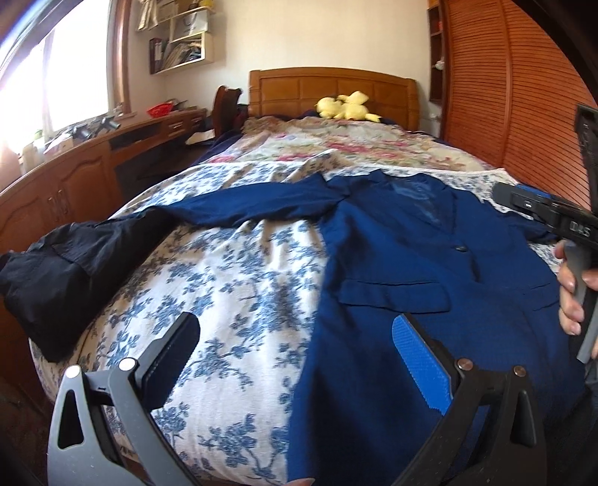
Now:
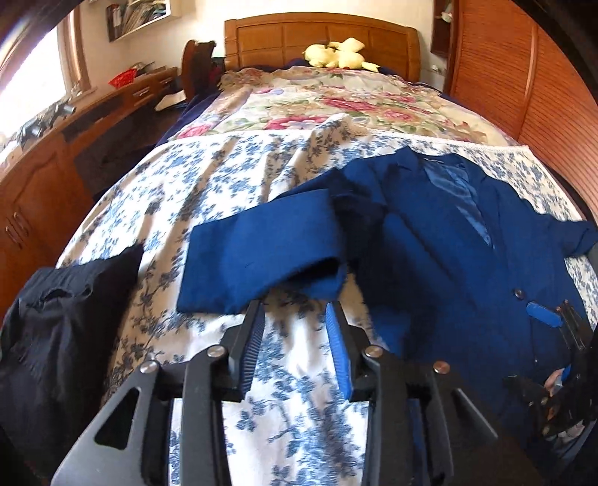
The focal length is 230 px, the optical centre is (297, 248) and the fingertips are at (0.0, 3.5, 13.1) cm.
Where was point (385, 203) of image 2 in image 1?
[348, 194]
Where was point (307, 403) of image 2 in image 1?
[272, 280]
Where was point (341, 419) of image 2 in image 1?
[294, 294]
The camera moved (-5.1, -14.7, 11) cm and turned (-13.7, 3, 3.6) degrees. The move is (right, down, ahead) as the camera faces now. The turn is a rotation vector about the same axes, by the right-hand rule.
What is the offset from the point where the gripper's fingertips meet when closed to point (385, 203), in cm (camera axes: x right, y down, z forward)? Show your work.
Same point in image 1: (348, 194)
Lens distortion: small
With the camera's turn undone = (348, 194) rotated by (13.7, -3, -3.6) degrees = (334, 129)
Disparity in y = 129 - 203 = -74 px
Pixels from centre = 129 - 248 = -119 px
Depth = (focal length · move down - pixels from centre · move ahead) / disparity = (230 · (-14.7) - (-119) · 11) / (-74) = (-3381 - (-1309)) / (-74) = -2072 / (-74) = 28.0 cm
Right of the camera ≈ 11.6 cm
Down from the camera ≈ -5.9 cm
Offset = (right, down, depth) - fingertips = (11.6, -5.9, 28.0) - (0.0, 3.5, 13.1) = (11.6, -9.4, 14.9) cm
Between the fingers? no
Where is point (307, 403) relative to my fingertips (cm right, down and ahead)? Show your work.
Same point in image 1: (272, 280)
Lens distortion: too large to triangulate
Estimated depth ≈ 15.4 cm
Right of the camera ≈ 0.8 cm
Down from the camera ≈ 12.4 cm
Offset = (right, down, depth) - fingertips = (0.8, 12.4, 15.4) - (0.0, 3.5, 13.1) = (0.8, 8.9, 2.3) cm
Between the fingers? no
